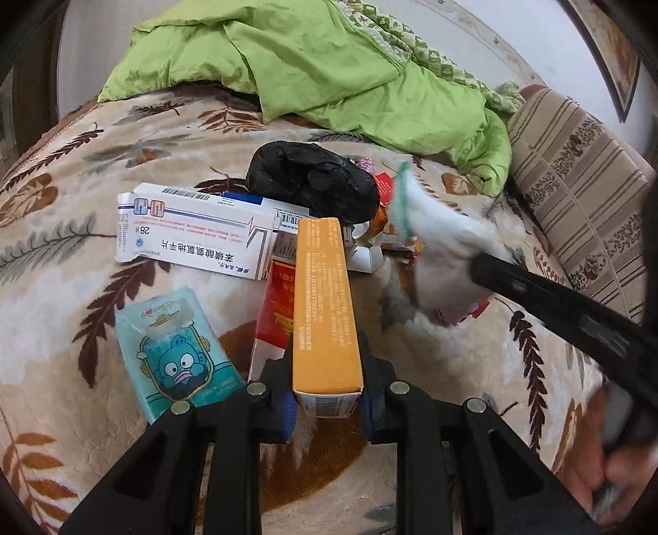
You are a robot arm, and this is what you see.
point-to-point distance the black bag at pixel x=313, y=185–the white medicine box at pixel x=193, y=231:
9.0 centimetres.
3D dist the long orange box at pixel x=323, y=305 to the red carton at pixel x=280, y=305:
5.9 centimetres.
depth to the red carton at pixel x=280, y=305:
14.9 centimetres.
camera depth of the black bag at pixel x=313, y=185:
17.4 centimetres.
lens-to-teal cartoon packet at pixel x=177, y=350 distance:
10.9 centimetres.
